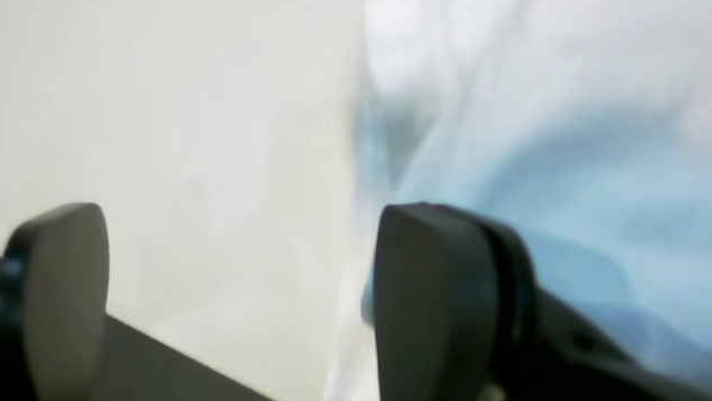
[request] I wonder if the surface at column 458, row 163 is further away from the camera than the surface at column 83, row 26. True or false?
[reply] False.
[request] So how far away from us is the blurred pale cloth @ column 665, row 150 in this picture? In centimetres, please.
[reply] 15.0 cm.
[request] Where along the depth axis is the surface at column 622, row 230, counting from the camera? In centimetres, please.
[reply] 15.7 cm.
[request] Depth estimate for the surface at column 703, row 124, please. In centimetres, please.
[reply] 14.5 cm.
